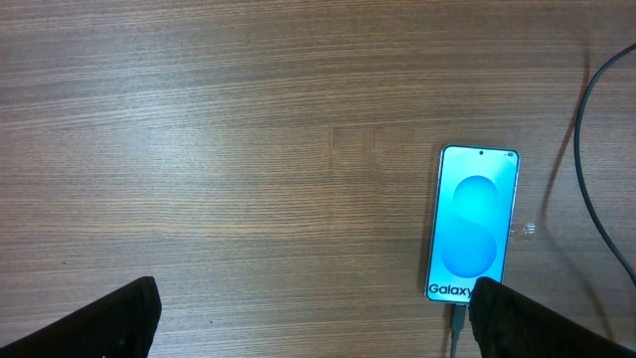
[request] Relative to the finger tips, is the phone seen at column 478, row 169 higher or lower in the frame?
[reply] higher
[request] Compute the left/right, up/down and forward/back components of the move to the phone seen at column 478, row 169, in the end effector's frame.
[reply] 0.143m to the right, 0.045m down and 0.190m forward
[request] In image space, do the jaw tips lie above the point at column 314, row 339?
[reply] yep
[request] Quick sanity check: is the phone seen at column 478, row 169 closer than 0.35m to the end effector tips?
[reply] yep
